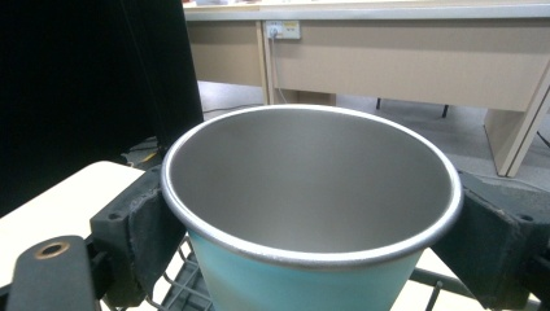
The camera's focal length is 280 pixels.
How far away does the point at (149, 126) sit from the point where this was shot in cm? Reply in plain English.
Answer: The distance between the lens and the point at (149, 126) is 147.9 cm.
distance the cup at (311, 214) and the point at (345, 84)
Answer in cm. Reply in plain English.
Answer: Going straight from the cup at (311, 214) to the point at (345, 84) covers 130.7 cm.
